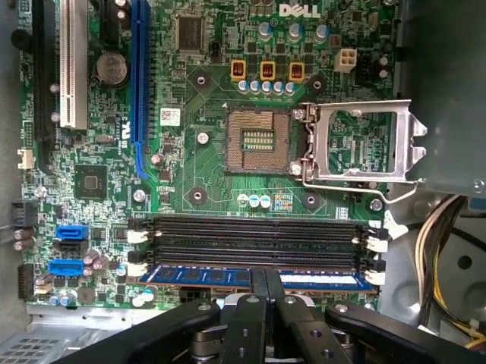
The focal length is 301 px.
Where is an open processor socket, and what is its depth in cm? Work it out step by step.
Position in the image: (258, 140)
Opposite edges: (227, 140), (288, 142)
Apparent span = √((288 − 227)² + (142 − 140)²) = 61 px
Physical span ≈ 4.0 cm
Distance from the camera = focal length × physical span ÷ apparent span = 301 × 4.0 ÷ 61 = 19.7 cm
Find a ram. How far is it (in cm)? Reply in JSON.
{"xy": [204, 277], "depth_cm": 18.3}
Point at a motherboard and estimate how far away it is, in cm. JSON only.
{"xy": [190, 151], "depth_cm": 19.7}
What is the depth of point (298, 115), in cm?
19.2
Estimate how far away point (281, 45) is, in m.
0.190
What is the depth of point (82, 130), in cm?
19.6
